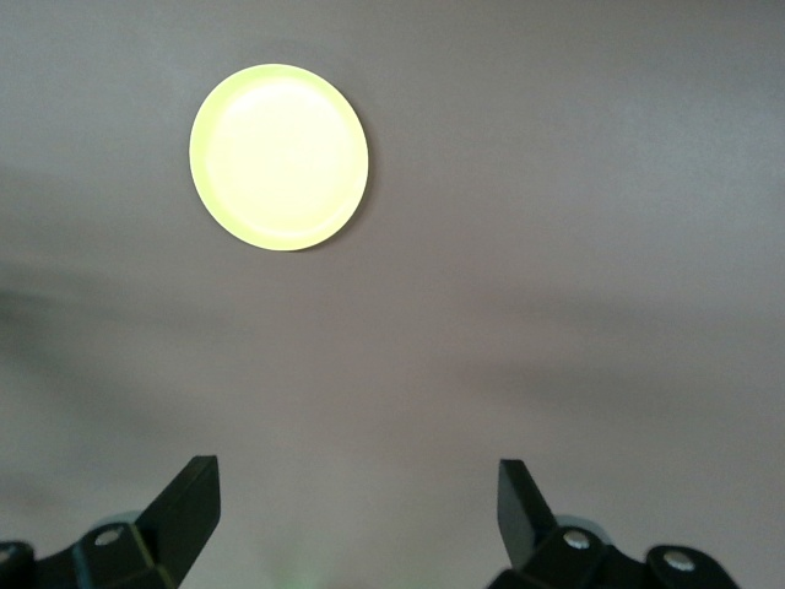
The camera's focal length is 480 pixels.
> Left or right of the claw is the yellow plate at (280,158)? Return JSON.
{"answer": "left"}
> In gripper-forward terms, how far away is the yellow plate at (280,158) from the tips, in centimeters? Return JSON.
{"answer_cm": 36}
